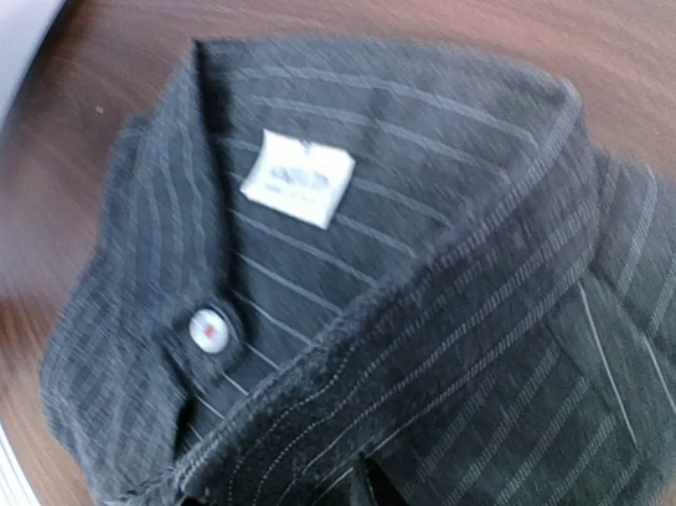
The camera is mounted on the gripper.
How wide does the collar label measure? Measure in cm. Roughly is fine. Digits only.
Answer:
2
